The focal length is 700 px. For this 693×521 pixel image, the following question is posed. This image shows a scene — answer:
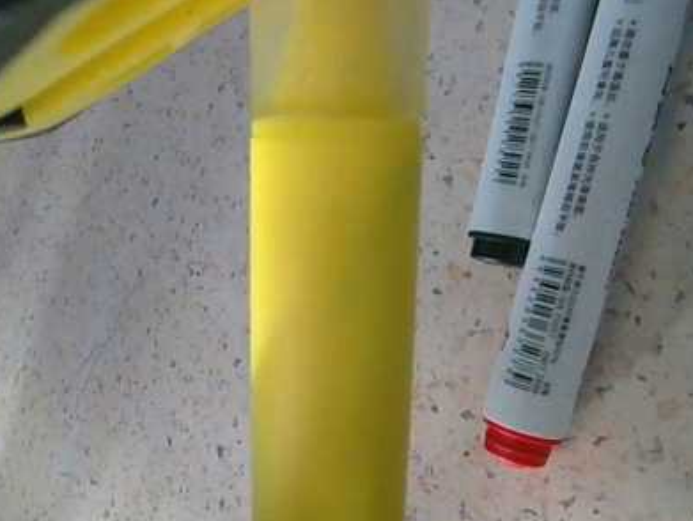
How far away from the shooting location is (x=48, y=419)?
0.296 metres

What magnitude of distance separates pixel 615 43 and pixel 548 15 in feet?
0.056

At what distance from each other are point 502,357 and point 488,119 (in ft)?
0.191

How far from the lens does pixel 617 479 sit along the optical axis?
0.435 feet

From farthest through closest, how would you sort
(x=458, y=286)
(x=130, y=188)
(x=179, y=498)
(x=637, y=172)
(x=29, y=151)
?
(x=29, y=151)
(x=130, y=188)
(x=179, y=498)
(x=458, y=286)
(x=637, y=172)

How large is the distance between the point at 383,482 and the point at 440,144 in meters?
0.122

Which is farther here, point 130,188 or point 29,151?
point 29,151

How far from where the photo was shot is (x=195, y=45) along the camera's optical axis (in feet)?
0.825

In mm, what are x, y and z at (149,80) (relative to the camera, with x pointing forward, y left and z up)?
(270, 76, 69)

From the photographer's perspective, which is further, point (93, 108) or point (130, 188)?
point (93, 108)

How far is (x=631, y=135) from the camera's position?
128 millimetres

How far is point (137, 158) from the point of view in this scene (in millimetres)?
270

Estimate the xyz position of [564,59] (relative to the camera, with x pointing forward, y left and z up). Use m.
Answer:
(0.140, -0.042, 0.039)

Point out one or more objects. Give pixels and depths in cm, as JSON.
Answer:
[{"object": "opaque yellow plastic highlighter barrel", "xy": [334, 381], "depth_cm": 5.9}]

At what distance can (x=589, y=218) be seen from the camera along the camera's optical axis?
12.9cm

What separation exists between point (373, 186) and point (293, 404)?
0.78 inches

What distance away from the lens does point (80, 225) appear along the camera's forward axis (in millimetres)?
297

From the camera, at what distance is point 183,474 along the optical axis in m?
0.225
